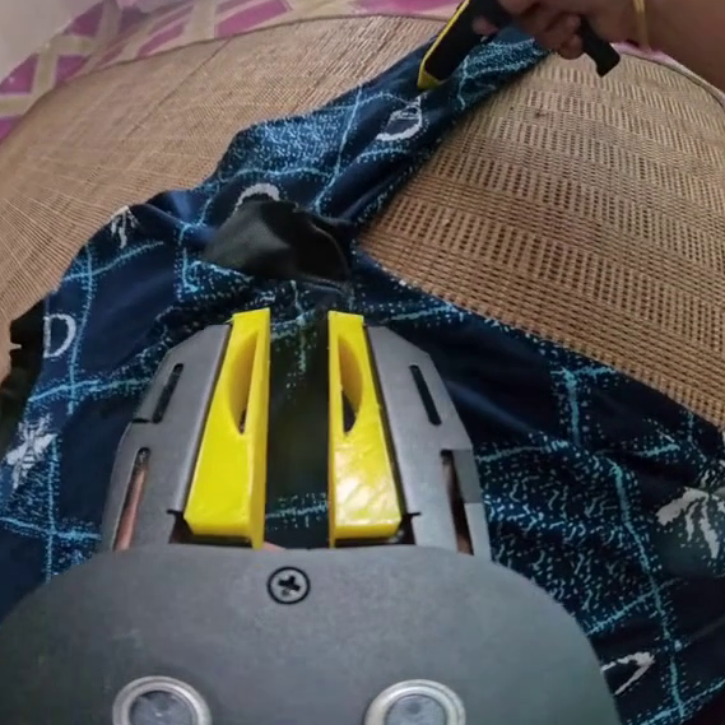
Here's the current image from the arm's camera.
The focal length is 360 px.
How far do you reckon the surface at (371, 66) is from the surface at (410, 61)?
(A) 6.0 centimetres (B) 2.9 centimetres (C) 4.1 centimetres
(A)
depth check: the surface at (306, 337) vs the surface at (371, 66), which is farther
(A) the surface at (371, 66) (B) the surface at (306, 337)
(A)
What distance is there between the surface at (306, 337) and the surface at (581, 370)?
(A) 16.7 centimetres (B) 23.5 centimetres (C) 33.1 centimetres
(A)
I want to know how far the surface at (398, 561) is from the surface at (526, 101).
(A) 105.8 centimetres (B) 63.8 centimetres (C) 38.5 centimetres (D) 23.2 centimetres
(C)
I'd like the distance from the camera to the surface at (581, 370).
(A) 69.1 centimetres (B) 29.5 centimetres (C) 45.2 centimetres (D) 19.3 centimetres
(D)
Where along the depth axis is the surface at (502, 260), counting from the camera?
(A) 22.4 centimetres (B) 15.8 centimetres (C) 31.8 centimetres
(A)
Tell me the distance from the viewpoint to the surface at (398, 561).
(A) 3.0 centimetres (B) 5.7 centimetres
(B)
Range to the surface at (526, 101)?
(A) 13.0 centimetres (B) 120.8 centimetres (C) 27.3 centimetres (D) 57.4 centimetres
(C)
